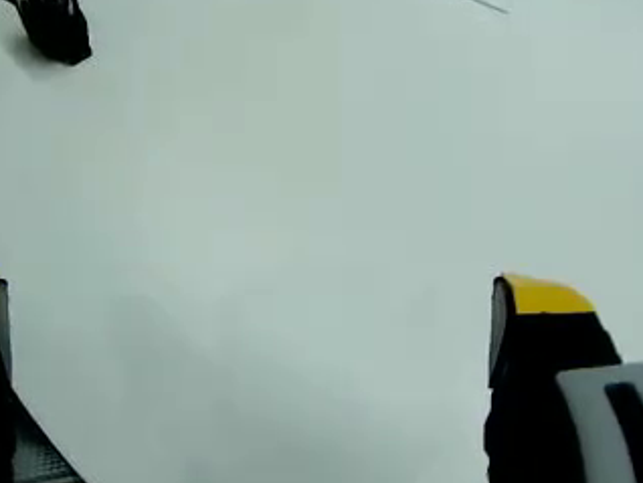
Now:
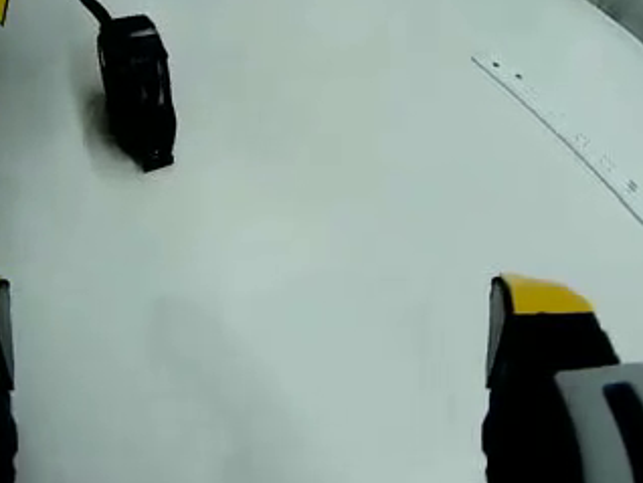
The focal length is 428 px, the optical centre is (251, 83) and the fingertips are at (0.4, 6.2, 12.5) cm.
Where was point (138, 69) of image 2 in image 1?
out of view
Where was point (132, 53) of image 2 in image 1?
out of view
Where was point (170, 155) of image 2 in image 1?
[89, 48]
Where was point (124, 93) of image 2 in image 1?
[41, 12]
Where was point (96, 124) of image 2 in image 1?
[24, 54]
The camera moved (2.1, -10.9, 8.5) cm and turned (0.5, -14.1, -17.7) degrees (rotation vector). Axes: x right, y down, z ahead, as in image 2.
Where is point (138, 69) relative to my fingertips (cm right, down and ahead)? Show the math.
In image 1: out of view, so can't triangulate
Depth ≈ 28.4 cm
Right of the camera ≈ -7.7 cm
Down from the camera ≈ -0.9 cm
From the fingertips = (right, down, depth) − fingertips = (-7.7, -0.9, 28.4) − (0.4, 6.2, 12.5) = (-8.1, -7.1, 15.9) cm
Between the fingers? no
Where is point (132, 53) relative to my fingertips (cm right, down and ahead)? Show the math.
In image 1: out of view, so can't triangulate
Depth ≈ 28.3 cm
Right of the camera ≈ -8.1 cm
Down from the camera ≈ -2.0 cm
From the fingertips = (right, down, depth) − fingertips = (-8.1, -2.0, 28.3) − (0.4, 6.2, 12.5) = (-8.5, -8.2, 15.8) cm
Between the fingers? no
